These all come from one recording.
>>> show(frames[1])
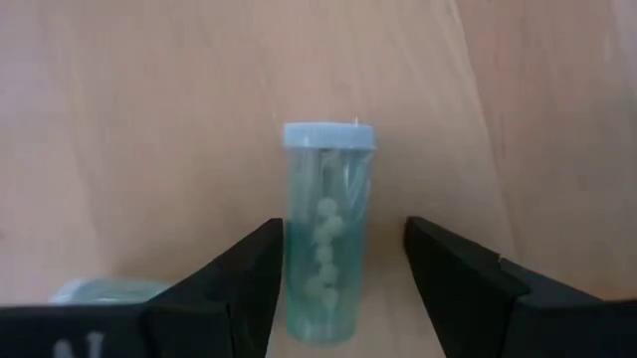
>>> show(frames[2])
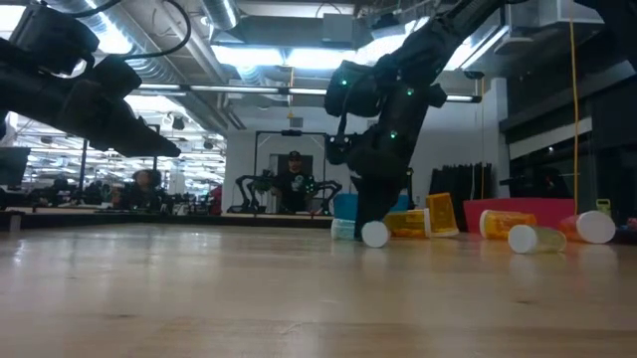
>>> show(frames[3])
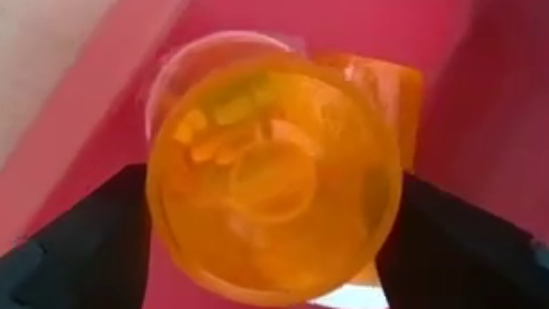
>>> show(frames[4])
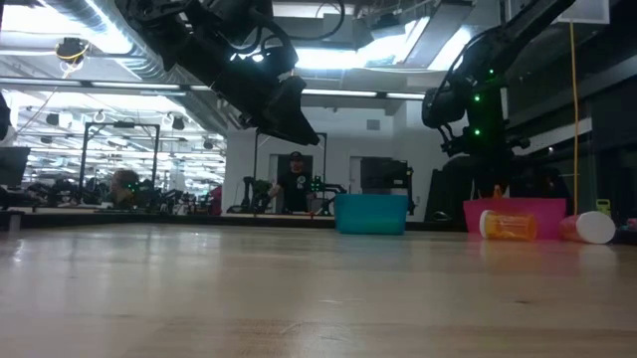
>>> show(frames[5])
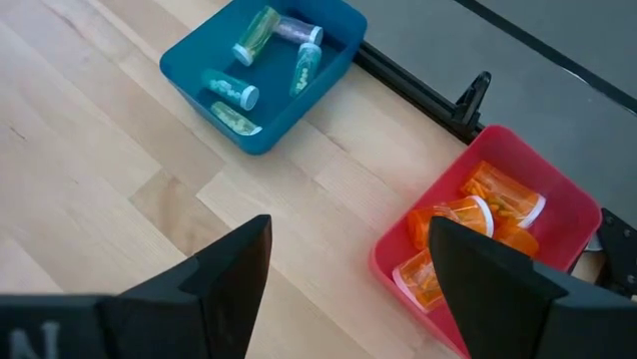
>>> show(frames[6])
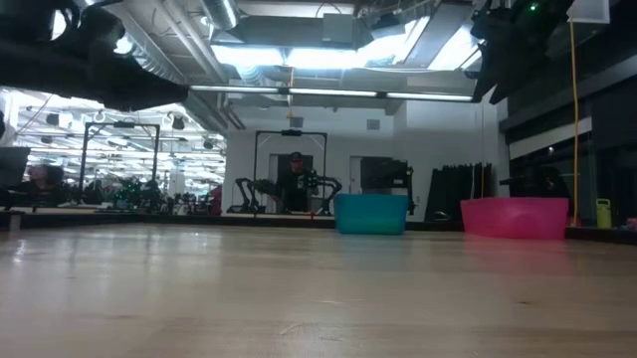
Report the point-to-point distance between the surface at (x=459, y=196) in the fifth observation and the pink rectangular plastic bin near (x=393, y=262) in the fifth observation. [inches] 3.8 in
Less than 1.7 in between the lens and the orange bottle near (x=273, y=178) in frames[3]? no
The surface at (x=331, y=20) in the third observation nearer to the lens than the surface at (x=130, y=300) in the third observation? no
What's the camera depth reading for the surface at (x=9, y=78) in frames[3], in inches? The surface at (x=9, y=78) in frames[3] sits about 5.8 in away.
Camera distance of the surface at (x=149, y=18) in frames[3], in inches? The depth is 5.9 in.
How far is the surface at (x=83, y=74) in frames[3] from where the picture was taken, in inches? I'd say 6.1 in.
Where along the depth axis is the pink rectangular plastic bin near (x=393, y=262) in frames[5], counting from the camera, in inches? Maybe 12.5 in.
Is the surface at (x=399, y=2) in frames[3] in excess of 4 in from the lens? yes
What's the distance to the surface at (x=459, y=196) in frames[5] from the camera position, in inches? Its depth is about 13.1 in.
